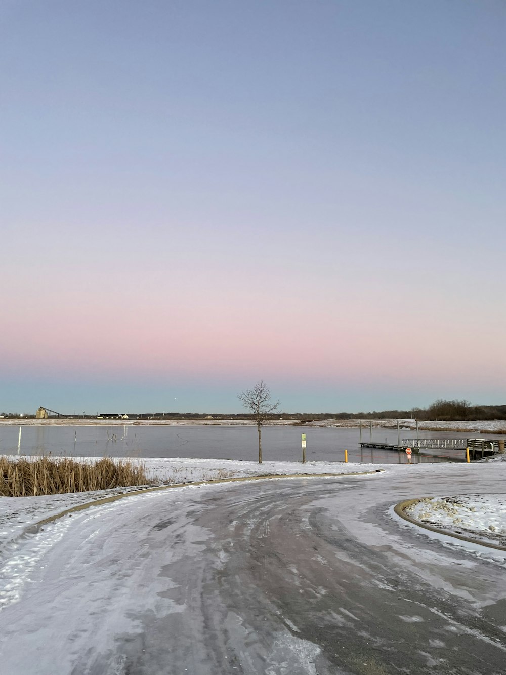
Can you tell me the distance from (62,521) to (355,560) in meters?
5.44

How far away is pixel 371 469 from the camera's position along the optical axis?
949 inches

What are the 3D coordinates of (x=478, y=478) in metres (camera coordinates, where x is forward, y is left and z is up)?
(18.62, -9.10, -5.69)

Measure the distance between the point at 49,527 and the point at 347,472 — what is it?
16.1m

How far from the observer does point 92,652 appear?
147 inches

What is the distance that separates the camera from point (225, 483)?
15656 millimetres

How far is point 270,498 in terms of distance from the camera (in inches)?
488

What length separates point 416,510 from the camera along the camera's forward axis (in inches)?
412

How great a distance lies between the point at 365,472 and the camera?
21828 mm

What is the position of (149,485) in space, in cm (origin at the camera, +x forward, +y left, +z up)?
(1420, 318, -455)

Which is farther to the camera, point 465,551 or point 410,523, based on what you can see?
point 410,523

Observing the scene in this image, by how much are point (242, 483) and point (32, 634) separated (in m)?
12.3

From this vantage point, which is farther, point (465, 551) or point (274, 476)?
point (274, 476)

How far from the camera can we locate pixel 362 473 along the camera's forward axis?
69.5ft

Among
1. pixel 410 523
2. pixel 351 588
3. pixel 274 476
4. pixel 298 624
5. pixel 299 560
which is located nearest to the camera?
pixel 298 624

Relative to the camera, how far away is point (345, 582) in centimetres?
548

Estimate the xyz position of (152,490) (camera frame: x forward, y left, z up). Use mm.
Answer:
(13070, 2854, -4320)

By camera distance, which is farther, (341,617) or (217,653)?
(341,617)

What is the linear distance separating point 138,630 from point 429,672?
2.44 metres

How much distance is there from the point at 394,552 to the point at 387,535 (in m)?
1.18

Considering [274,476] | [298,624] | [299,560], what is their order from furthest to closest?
1. [274,476]
2. [299,560]
3. [298,624]

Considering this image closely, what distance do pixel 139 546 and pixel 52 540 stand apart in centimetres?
144

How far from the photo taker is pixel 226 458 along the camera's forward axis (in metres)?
35.9
